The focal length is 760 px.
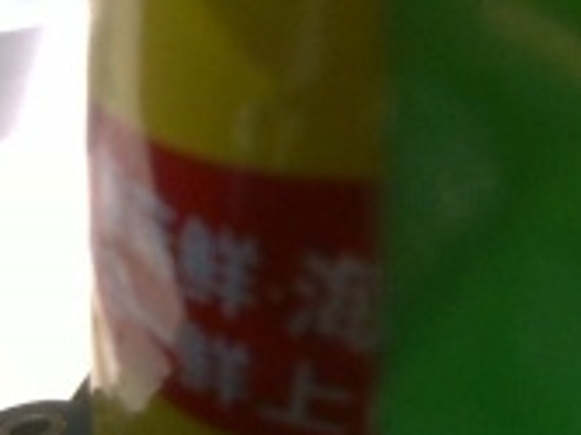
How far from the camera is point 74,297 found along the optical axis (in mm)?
250

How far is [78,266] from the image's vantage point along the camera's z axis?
26.0cm

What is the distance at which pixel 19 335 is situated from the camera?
0.232m

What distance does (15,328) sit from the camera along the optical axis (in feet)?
0.764

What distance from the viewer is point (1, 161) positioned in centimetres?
27.9

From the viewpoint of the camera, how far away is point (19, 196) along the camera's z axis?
27.0 centimetres
